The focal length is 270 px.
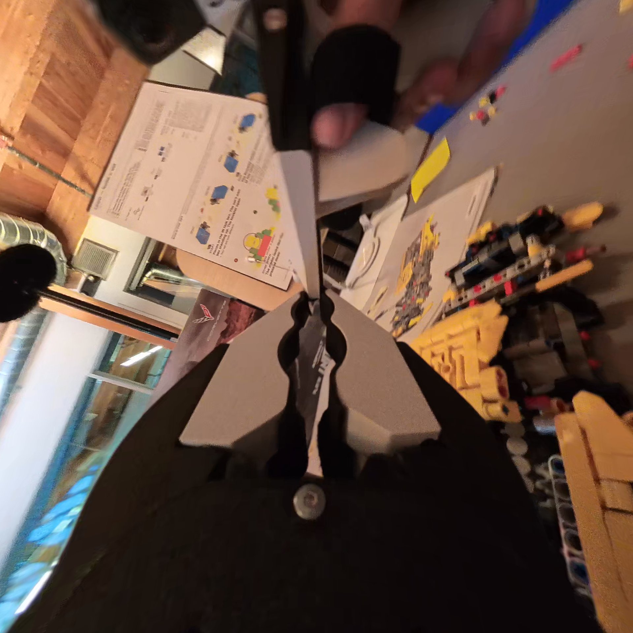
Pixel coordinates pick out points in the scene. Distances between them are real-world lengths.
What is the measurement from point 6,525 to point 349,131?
5.612 meters

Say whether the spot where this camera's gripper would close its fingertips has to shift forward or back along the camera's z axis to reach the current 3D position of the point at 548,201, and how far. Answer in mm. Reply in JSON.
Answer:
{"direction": "forward", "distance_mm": 53}

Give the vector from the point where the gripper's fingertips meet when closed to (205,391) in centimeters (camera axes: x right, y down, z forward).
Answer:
(-3.2, 3.6, -7.6)

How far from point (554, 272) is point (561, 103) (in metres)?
0.187

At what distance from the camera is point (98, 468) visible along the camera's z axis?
373.7 centimetres

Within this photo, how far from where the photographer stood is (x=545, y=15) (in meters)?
0.277

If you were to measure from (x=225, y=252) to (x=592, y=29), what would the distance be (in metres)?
0.469

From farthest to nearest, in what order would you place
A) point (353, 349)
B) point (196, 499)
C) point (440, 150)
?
point (440, 150) → point (353, 349) → point (196, 499)

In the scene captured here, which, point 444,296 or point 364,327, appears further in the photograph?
point 444,296

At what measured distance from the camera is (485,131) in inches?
12.68

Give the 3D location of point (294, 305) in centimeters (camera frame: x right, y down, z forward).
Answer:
(-1.0, -0.5, 11.7)

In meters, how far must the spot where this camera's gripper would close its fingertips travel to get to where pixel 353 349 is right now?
0.067

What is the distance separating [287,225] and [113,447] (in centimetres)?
488.8

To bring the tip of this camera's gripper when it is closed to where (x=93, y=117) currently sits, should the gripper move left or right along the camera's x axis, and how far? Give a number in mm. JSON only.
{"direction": "left", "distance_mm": 2658}

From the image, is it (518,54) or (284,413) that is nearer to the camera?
(284,413)

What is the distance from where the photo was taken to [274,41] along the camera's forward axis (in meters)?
0.090

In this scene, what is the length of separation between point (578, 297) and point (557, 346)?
0.029 metres

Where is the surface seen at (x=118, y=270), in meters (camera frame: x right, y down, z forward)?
(-2.555, -0.594, 3.433)

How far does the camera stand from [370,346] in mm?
94

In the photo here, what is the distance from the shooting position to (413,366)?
0.281 feet

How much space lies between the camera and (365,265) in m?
0.517

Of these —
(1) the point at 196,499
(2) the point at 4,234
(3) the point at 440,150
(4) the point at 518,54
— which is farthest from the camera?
(2) the point at 4,234

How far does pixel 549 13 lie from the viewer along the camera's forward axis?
0.901 feet

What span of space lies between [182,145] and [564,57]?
1.746ft

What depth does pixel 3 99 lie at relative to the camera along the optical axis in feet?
6.618

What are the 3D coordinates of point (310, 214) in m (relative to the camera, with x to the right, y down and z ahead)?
(-0.003, -0.044, 0.115)
